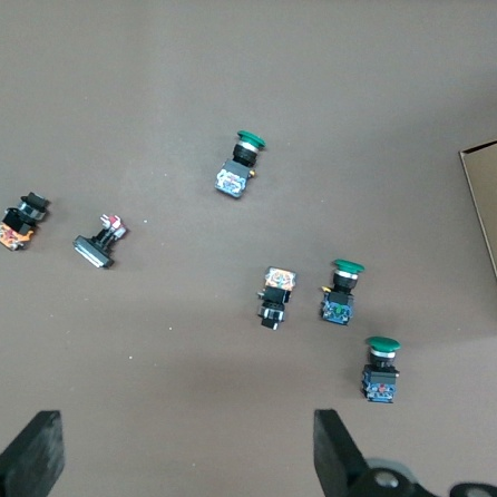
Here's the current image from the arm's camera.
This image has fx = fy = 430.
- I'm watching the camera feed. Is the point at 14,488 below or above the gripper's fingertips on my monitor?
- below
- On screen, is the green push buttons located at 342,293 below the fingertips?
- no
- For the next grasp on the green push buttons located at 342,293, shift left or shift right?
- right
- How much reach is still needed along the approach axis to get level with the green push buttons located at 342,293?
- 37.0 centimetres
